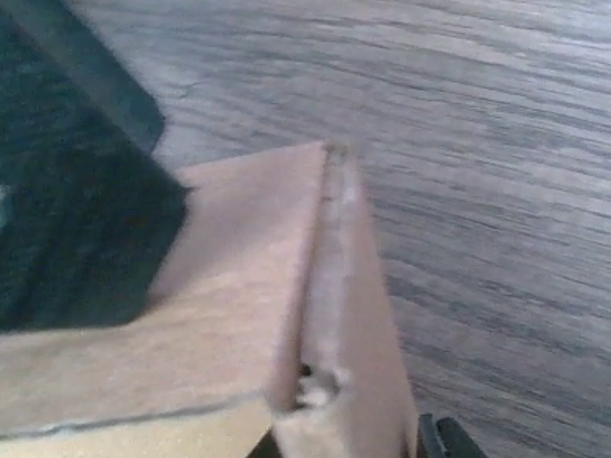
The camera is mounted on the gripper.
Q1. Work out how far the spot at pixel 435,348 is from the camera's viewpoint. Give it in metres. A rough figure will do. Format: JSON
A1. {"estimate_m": 0.15}

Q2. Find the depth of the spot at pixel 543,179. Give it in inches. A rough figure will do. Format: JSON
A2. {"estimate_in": 6}

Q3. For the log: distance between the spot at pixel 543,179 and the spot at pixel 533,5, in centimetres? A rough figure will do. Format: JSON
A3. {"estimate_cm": 7}

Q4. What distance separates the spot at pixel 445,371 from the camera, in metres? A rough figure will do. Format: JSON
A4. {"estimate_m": 0.15}

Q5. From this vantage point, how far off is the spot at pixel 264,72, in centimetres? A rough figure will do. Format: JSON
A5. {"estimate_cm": 21}

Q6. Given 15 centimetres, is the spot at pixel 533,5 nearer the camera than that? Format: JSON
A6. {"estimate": false}

